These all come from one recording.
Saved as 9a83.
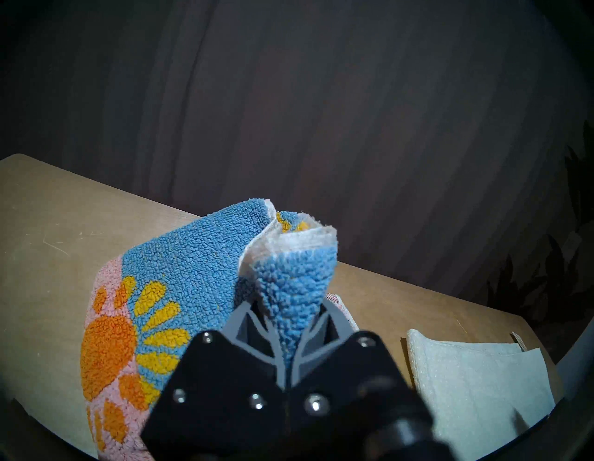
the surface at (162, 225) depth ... 291 millimeters
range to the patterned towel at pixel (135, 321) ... 121 millimeters
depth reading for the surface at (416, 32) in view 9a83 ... 602 millimeters
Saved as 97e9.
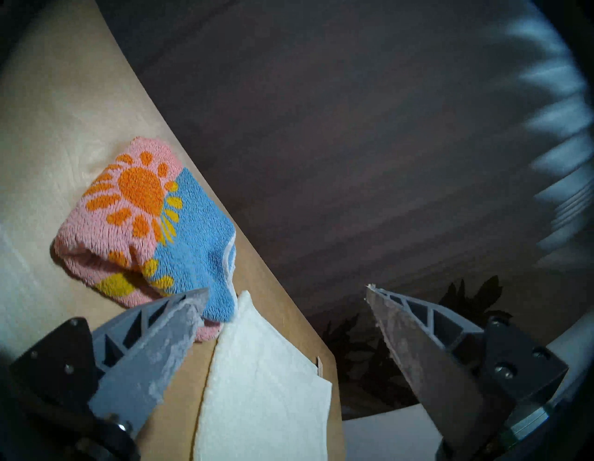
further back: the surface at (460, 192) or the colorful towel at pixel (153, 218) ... the surface at (460, 192)
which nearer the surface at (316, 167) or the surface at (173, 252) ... the surface at (173, 252)
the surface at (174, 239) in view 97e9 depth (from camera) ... 190 millimeters
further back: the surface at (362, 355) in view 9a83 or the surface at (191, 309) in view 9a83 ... the surface at (191, 309) in view 9a83
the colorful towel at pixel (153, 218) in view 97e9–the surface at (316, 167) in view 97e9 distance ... 794 millimeters
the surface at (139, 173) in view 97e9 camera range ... 179 millimeters
